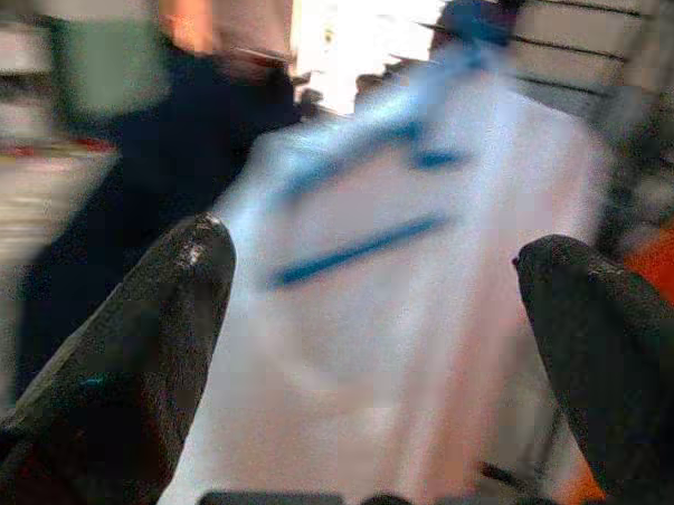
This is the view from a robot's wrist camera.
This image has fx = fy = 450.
How far does the spot at pixel (651, 432) lie from the point of view of this shot?
It's roughly 0.065 metres from the lens.
So how far away from us is the spot at pixel (609, 375) in this picture?
I'd say 0.073 metres.
depth of the spot at pixel (655, 114)
The spot at pixel (655, 114) sits about 0.855 metres away.
How far is the spot at pixel (562, 384) away from the spot at pixel (655, 114)?
About 0.997 metres.
What's the as-the-crow-flies distance from the spot at pixel (653, 289) to the spot at pixel (609, 375)?
It's about 0.016 metres.
I want to know how far the spot at pixel (562, 384) is from the camera.
0.087 metres, roughly.
Could you tell me how far apart the spot at pixel (577, 368) and the spot at pixel (651, 432) really are?
I get 0.018 metres.
